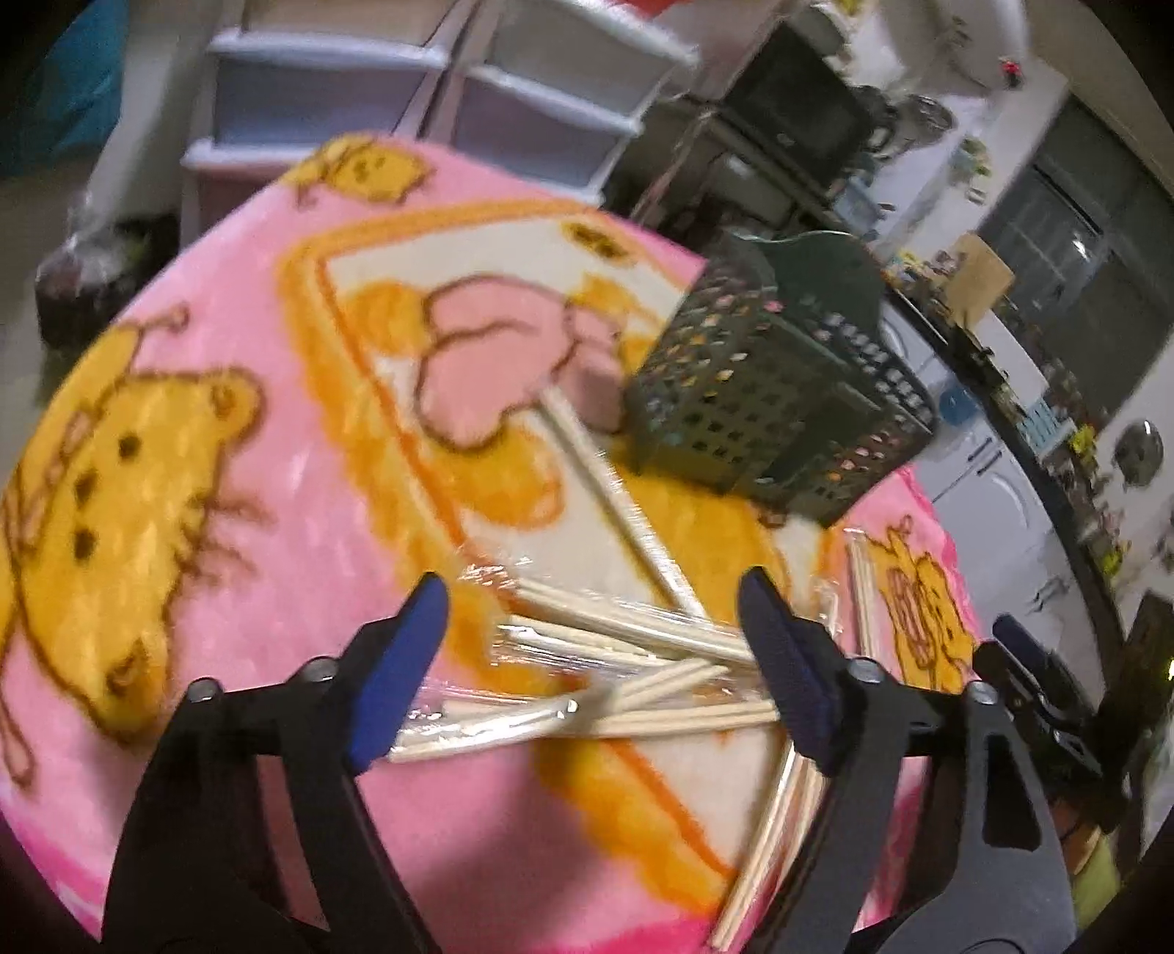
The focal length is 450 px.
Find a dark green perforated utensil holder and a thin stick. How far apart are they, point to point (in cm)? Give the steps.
Dark green perforated utensil holder: pixel (772, 392), depth ~ 20.3 cm
Thin stick: pixel (605, 481), depth ~ 21.2 cm
Offset in the image plane ~ 9.1 cm
Depth offset = 21.2 - 20.3 = 0.9 cm
Distance = sqrt(offset in the image plane**2 + depth offset**2) = sqrt(9.1**2 + 0.9**2) = 9.1 cm
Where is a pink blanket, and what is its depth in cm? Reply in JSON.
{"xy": [307, 422], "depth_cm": 16.2}
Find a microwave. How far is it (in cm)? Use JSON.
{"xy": [789, 130], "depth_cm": 65.7}
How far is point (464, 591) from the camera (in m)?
0.154
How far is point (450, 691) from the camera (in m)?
0.129
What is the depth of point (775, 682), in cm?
8.3
